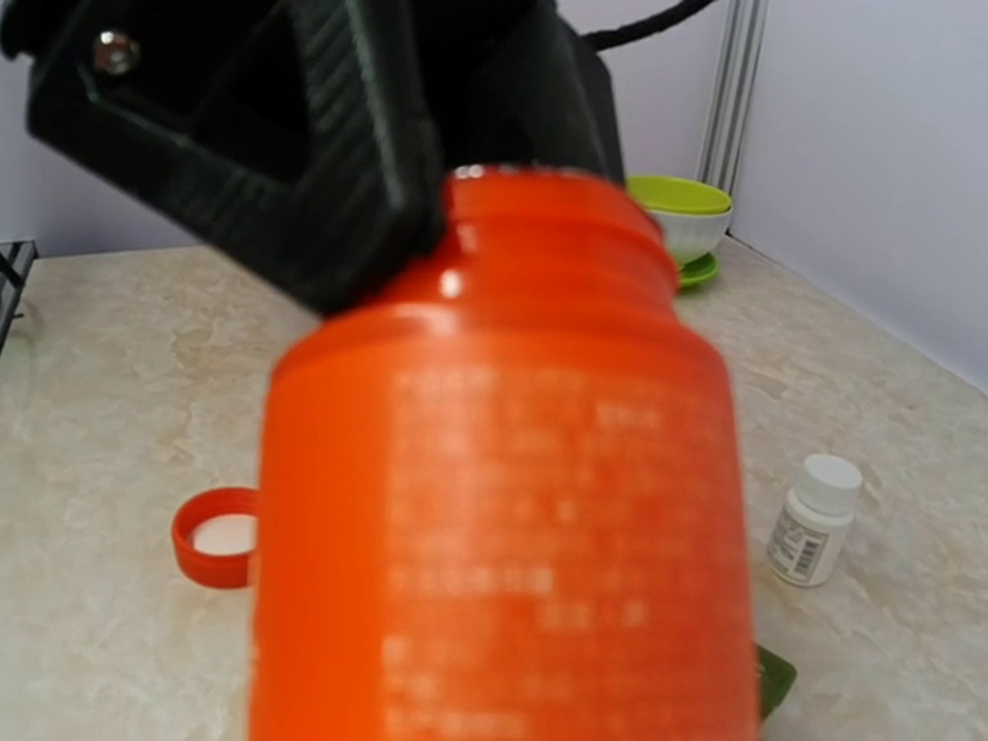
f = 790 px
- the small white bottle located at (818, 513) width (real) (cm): 3.2
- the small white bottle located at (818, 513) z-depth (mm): 342
